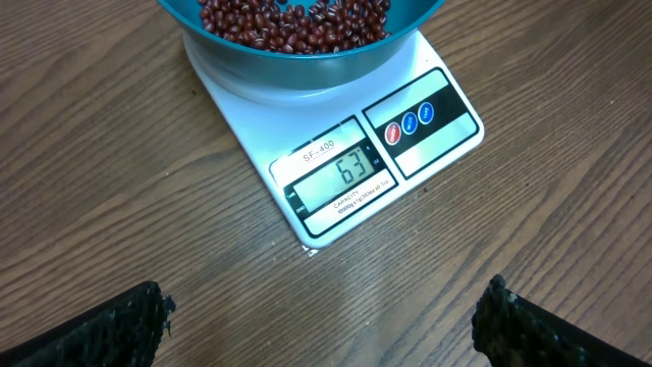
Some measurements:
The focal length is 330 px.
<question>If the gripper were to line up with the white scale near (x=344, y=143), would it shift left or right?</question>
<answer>Should be right.</answer>
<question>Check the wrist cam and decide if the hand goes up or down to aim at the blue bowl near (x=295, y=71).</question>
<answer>It's up.</answer>
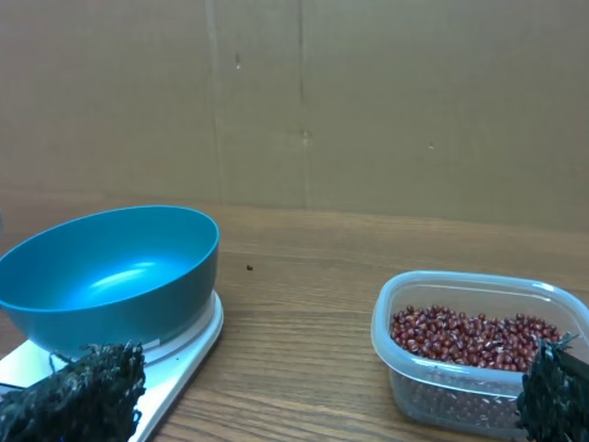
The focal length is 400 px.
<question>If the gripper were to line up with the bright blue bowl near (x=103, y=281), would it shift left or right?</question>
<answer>Should be left.</answer>
